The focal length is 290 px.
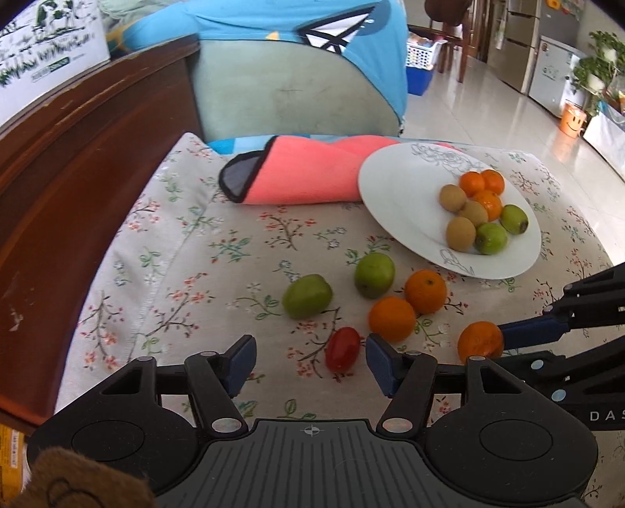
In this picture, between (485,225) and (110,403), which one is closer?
(110,403)

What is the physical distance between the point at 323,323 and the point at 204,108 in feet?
1.272

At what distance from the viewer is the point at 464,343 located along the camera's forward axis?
6.40 inches

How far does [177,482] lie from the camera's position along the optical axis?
0.038 meters

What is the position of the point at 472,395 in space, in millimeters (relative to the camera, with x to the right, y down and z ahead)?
(45, 35, 68)

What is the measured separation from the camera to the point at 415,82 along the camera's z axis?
1416 mm

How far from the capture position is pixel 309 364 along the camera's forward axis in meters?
0.184

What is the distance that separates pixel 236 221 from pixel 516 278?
0.272 meters

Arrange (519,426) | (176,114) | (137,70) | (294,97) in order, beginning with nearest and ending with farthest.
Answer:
(519,426) < (137,70) < (176,114) < (294,97)

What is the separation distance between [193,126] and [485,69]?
13.313 ft

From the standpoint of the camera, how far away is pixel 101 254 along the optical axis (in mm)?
208

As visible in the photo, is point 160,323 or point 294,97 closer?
point 160,323

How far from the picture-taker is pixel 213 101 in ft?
1.237

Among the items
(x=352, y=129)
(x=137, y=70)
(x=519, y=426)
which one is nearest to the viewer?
(x=519, y=426)

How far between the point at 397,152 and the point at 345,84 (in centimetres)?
14.1

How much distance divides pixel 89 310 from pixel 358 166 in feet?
0.939

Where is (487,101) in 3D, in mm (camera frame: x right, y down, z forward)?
(1291, -1249, 1603)

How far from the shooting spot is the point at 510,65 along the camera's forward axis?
200.2 cm

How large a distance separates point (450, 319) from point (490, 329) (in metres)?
0.042

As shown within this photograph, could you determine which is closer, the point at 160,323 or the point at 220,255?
the point at 160,323

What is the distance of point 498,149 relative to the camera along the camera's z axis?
1.261 ft

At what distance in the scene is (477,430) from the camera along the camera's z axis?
0.051m

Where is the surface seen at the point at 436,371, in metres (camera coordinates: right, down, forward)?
(0.044, 0.036, 0.093)
